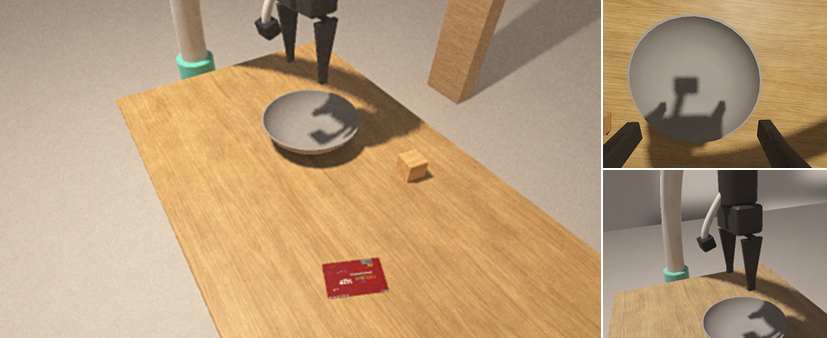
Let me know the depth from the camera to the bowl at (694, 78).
about 21.7 centimeters
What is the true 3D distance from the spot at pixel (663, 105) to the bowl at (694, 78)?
about 7.0 centimeters
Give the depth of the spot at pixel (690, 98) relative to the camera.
about 22.8 centimeters
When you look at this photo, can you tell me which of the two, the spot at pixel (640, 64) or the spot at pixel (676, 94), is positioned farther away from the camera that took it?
the spot at pixel (676, 94)
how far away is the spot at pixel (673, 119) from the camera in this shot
about 22.0 centimeters
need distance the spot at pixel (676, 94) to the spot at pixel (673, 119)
about 4.1 centimeters
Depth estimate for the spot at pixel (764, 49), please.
about 20.7 centimeters
